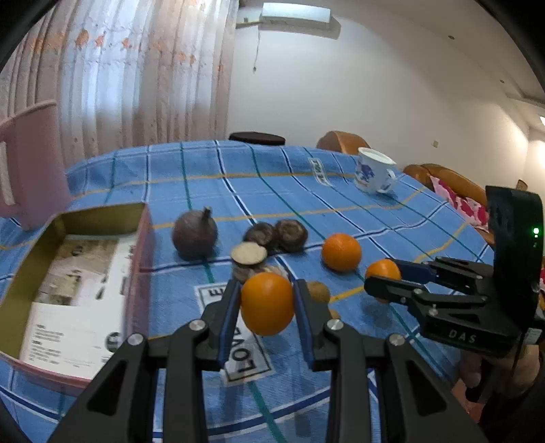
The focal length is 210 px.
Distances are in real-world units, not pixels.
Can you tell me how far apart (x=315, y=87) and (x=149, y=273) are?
2651mm

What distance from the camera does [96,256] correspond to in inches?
7.20

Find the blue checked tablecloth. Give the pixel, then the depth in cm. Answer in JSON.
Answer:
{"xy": [341, 204], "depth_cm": 37.4}

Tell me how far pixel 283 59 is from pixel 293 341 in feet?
9.04

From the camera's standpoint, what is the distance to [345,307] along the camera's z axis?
0.18 metres

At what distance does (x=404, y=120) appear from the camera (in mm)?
2027

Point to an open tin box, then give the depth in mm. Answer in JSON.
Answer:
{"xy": [99, 215], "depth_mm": 192}

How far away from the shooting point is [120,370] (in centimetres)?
4.8

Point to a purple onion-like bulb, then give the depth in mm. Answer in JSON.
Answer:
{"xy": [195, 237], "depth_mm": 193}

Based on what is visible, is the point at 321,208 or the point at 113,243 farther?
the point at 321,208

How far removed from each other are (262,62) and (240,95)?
1.730 ft

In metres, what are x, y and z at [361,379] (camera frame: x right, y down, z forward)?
(0.029, 0.045, 0.048)

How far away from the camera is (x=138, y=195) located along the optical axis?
0.32 metres

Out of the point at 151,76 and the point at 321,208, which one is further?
the point at 151,76

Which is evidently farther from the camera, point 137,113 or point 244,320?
point 137,113

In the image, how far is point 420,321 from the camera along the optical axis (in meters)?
0.10

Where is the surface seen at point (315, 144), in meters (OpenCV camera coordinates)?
(0.618, -1.109, 2.408)

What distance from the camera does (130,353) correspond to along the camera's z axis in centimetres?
5.4

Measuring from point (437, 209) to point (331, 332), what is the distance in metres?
0.50

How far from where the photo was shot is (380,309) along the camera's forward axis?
177 mm
